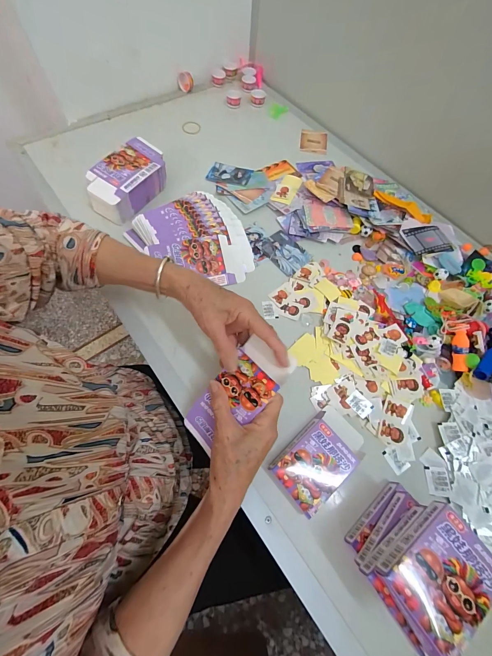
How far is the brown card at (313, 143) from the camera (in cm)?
62.4
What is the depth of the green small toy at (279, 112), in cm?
65.1
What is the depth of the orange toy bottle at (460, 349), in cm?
39.4
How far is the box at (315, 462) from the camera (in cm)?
33.1
